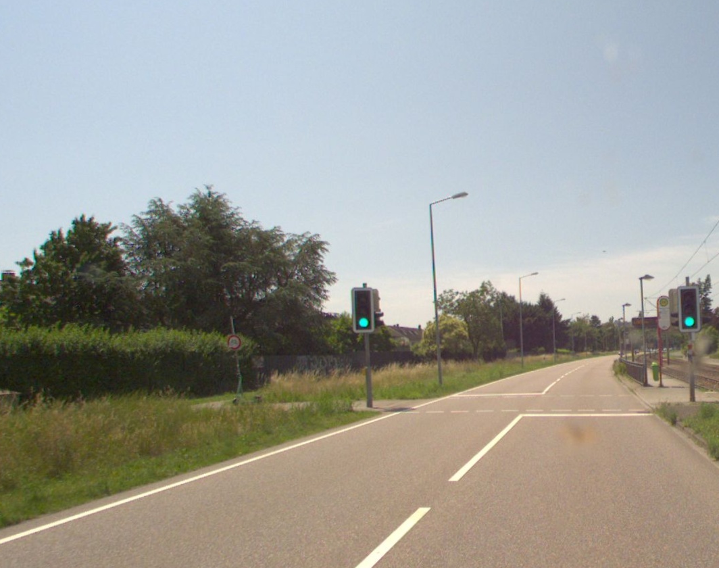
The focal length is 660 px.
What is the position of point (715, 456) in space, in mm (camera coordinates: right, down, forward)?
(4846, 2339, 7985)

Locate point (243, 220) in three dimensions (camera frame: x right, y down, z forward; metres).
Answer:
(-6.27, -3.70, 44.87)

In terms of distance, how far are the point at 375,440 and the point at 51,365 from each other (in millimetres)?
21220

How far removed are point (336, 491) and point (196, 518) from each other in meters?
1.47

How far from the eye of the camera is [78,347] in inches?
1200

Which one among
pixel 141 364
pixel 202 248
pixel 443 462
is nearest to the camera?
pixel 443 462

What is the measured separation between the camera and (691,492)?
6162 millimetres

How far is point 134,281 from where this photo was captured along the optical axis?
4410 centimetres

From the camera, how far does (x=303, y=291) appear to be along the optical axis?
42469mm

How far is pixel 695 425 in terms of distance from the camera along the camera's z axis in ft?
34.2

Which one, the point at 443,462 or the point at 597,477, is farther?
the point at 443,462

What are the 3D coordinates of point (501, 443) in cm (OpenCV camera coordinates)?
(234, 263, 1064)

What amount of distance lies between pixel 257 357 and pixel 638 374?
21838 millimetres

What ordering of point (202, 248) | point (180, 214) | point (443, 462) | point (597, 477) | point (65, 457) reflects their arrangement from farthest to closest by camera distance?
point (180, 214) → point (202, 248) → point (65, 457) → point (443, 462) → point (597, 477)

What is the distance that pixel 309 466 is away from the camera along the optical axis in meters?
9.76

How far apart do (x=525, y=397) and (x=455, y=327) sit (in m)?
43.7

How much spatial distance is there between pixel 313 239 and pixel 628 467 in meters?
40.0

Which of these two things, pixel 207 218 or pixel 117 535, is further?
pixel 207 218

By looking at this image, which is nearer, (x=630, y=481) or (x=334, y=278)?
(x=630, y=481)

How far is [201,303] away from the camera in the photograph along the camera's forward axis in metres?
41.6

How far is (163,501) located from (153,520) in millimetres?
1086

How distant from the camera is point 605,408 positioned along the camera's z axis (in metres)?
16.7

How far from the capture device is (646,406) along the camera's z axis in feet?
55.0
